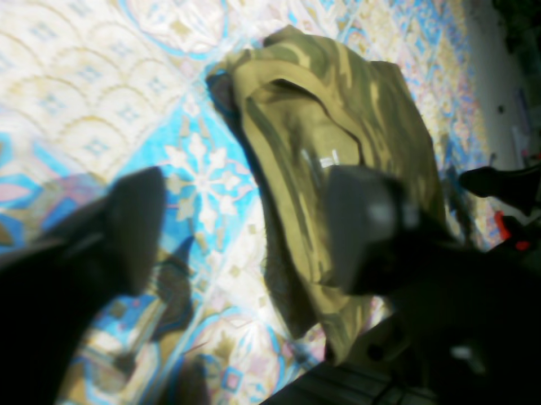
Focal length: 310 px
Depth of the surface at (x=208, y=202) minus depth of the surface at (x=73, y=127)? 47 millimetres
distance the surface at (x=105, y=352) and the surface at (x=251, y=208) 127 millimetres
300 millimetres: is the surface at (x=122, y=82) farther than that from the camera? no
depth from camera for the surface at (x=251, y=208) 229 millimetres
Is it the surface at (x=191, y=97) or the surface at (x=23, y=116) that's closer to the camera? the surface at (x=23, y=116)
So how far is the surface at (x=73, y=127) from the surface at (x=208, y=202)? 88 millimetres
